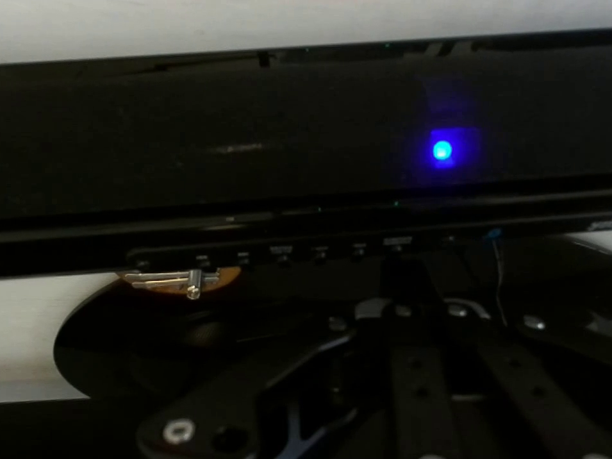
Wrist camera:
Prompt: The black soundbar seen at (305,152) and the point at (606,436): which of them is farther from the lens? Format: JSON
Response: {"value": "black soundbar seen at (305,152)"}

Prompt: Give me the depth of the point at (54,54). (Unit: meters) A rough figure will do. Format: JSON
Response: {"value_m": 0.19}

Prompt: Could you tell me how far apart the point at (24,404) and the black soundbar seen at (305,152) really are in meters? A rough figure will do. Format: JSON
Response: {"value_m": 0.24}

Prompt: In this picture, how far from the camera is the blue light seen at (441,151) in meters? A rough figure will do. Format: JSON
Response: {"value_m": 0.15}

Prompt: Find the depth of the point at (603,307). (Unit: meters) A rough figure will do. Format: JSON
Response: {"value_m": 0.31}

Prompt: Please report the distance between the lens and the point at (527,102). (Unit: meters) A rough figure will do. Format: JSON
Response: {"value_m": 0.16}

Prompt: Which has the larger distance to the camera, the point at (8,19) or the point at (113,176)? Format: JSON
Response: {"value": "point at (8,19)"}

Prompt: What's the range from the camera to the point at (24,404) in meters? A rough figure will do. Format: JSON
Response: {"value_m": 0.28}

